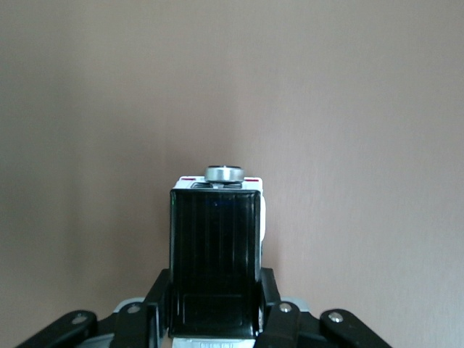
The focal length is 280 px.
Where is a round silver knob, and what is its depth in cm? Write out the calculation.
Location: (225, 174)
Edge pixels: (204, 174), (243, 174)
Size in pixels = 243 − 204 = 39 px
True size ≈ 1.9 cm
Depth = focal length × true size / size in pixels = 280 × 1.9 / 39 = 13.6 cm
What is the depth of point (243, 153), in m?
0.18
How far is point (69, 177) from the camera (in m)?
0.18
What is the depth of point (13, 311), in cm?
17.7
